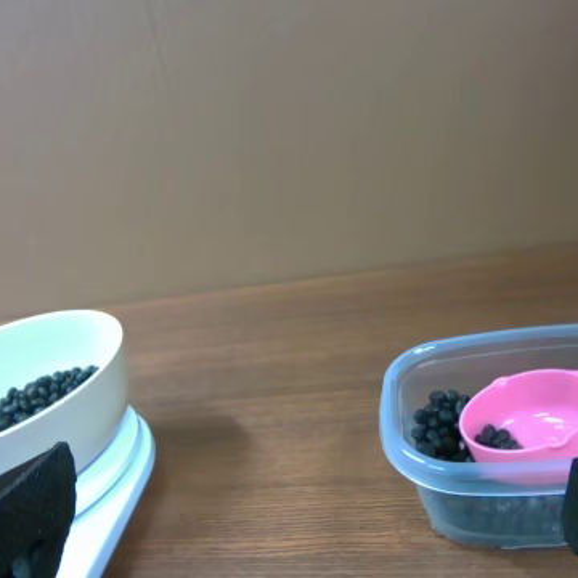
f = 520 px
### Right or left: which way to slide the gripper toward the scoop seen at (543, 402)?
Right.

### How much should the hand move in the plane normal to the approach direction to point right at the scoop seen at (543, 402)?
Right: 4.6 inches; down: 4.2 inches.

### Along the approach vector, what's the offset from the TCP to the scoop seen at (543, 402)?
Roughly 6.5 inches.

